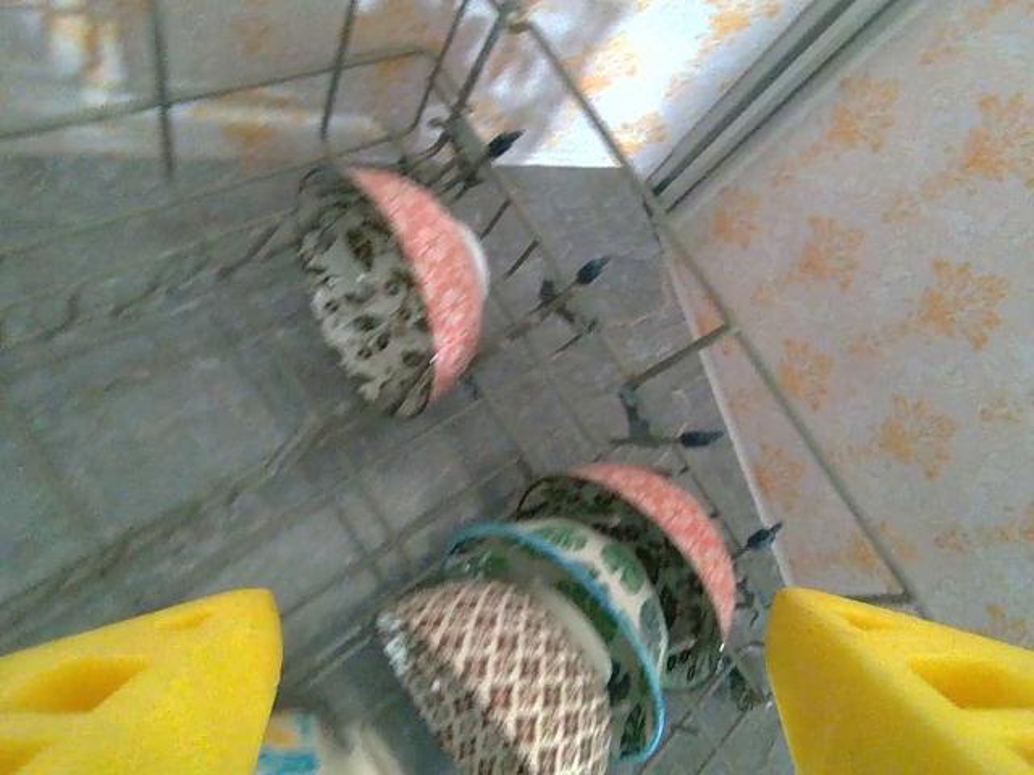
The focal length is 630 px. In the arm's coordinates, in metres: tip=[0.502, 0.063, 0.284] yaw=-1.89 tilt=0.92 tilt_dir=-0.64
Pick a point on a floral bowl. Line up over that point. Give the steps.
Floral bowl: at (396, 270)
Where the gripper would land: (326, 643)
Gap right in the image ≈ 0.006 m
Gap up in the image ≈ 0.181 m
Image right, in the arm's axes = (cos(yaw), sin(yaw)) = (cos(-1.89), sin(-1.89)) = (-0.314, -0.949)
Image up, in the arm's axes = (-sin(yaw), cos(yaw)) = (0.949, -0.314)
Move = gap right · image right + gap up · image up = 0.006 · (-0.314, -0.949) + 0.181 · (0.949, -0.314) = (0.170, -0.063) m
Goal = tip + move = (0.502, 0.063) + (0.170, -0.063) = (0.672, 0.000) m
Distance to move = √(0.170² + (-0.063)²) = 0.181 m
Lined up before moving (within 0.02 m)? 0.181 ≥ 0.02, so no
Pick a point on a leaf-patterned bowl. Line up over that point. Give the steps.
Leaf-patterned bowl: at (587, 565)
Where the gripper would land: (326, 643)
Gap right in the image ≈ 0.085 m
Gap up in the image ≈ 0.028 m
Image right, in the arm's axes = (cos(yaw), sin(yaw)) = (cos(-1.89), sin(-1.89)) = (-0.314, -0.949)
Image up, in the arm's axes = (-sin(yaw), cos(yaw)) = (0.949, -0.314)
Move = gap right · image right + gap up · image up = 0.085 · (-0.314, -0.949) + 0.028 · (0.949, -0.314) = (0.000, -0.089) m
Goal = tip + move = (0.502, 0.063) + (0.000, -0.089) = (0.502, -0.026) m
Distance to move = √(0.000² + (-0.089)²) = 0.089 m
Lined up before moving (within 0.02 m)? 0.089 ≥ 0.02, so no
